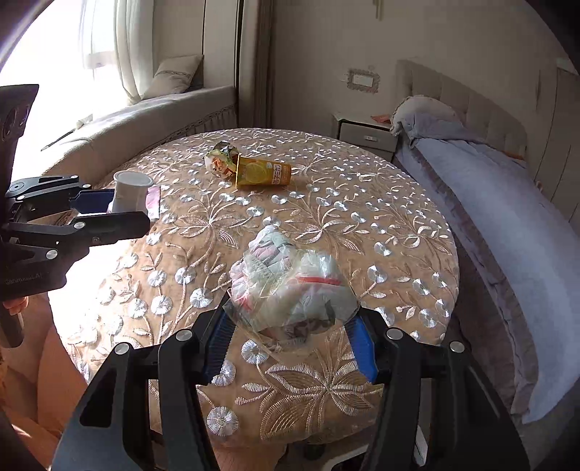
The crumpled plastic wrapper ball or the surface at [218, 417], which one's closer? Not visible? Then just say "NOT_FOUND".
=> The crumpled plastic wrapper ball
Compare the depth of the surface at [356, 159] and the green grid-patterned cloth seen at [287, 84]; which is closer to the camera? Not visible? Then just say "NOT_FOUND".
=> NOT_FOUND
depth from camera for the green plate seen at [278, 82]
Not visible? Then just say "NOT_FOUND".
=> NOT_FOUND
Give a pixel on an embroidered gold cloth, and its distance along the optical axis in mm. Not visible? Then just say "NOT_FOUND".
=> [363, 225], 300mm
